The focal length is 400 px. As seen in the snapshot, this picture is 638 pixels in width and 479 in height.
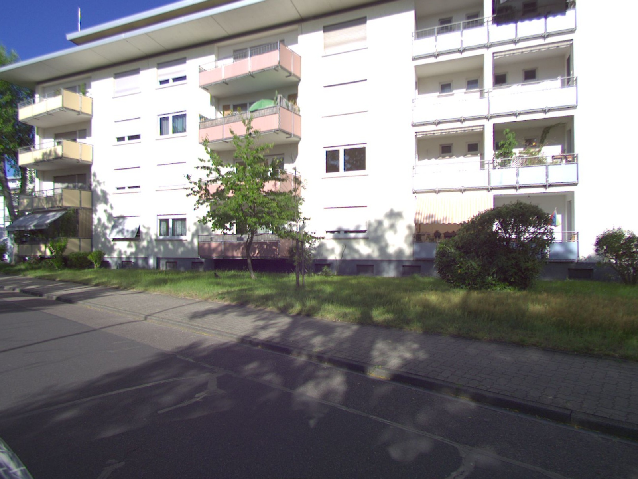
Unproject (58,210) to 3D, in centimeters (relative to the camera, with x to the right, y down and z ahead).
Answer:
(-1505, -162, 2231)

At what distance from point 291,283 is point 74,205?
16.6 meters

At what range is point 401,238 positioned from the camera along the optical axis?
1711 cm

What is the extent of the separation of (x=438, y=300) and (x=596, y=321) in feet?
8.62

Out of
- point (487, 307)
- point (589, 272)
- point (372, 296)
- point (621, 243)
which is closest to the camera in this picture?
point (487, 307)

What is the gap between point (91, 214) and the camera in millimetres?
23361

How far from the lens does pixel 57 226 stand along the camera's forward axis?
25050 millimetres

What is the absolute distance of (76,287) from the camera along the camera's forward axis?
14.5 meters

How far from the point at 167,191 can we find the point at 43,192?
10.7 m

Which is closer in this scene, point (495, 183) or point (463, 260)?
point (463, 260)

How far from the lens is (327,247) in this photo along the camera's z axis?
1821 cm

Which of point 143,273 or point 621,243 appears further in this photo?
point 143,273

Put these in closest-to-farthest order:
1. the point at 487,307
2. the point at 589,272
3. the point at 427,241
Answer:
1. the point at 487,307
2. the point at 589,272
3. the point at 427,241

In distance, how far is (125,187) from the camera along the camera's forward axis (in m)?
22.7

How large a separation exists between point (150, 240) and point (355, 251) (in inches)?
463

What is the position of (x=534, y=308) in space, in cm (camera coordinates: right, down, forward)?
(365, 114, 693)

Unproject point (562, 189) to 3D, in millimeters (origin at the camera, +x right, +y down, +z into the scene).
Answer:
(8982, -1801, 15149)

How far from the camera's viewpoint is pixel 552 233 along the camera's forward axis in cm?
1141

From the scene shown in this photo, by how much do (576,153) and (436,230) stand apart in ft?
19.1

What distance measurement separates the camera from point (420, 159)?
1836cm

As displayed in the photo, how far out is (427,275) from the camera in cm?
1672

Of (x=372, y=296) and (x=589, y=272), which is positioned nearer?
(x=372, y=296)

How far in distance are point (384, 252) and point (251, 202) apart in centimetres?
700
